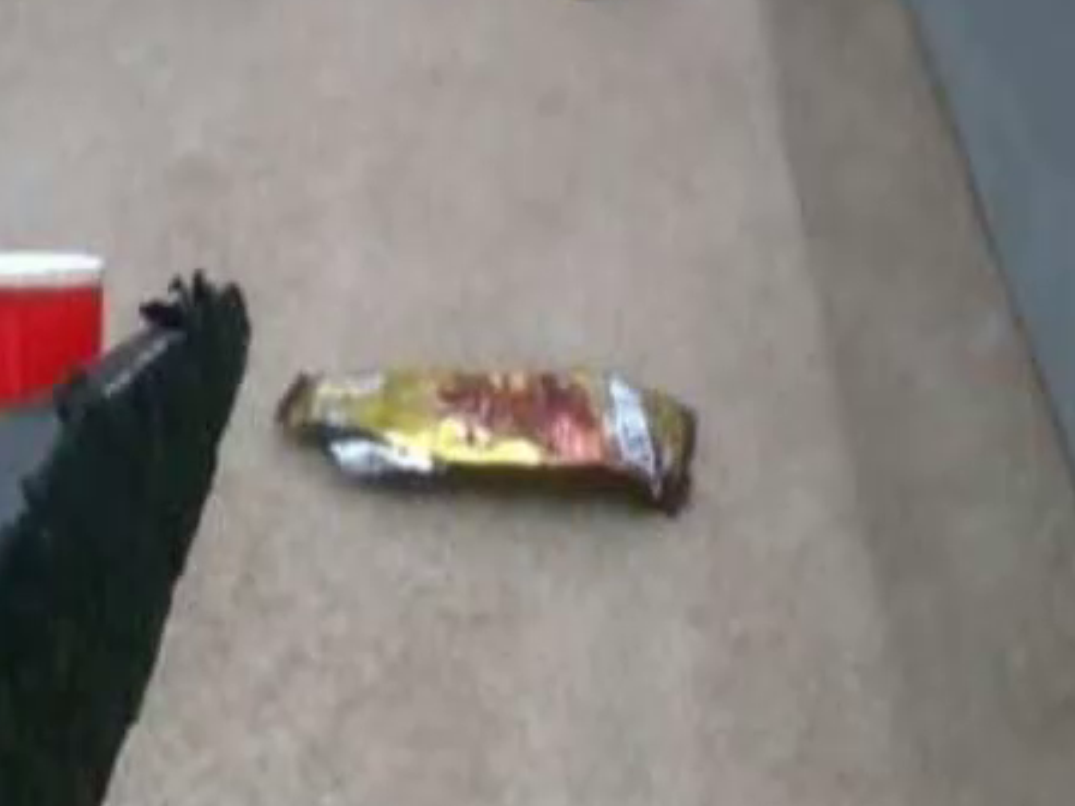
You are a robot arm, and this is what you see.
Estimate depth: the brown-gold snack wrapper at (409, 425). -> 55.0cm
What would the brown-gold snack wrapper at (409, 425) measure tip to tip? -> 20.4cm
